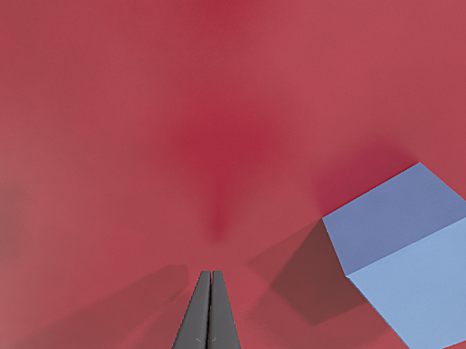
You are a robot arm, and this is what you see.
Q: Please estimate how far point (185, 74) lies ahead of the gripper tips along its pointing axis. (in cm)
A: 1.8 cm
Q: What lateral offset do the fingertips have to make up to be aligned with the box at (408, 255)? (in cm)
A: Right by 6.9 cm
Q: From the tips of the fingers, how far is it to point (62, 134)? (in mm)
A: 89 mm
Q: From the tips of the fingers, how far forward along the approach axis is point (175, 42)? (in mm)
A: 18 mm
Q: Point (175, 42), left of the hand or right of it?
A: Left
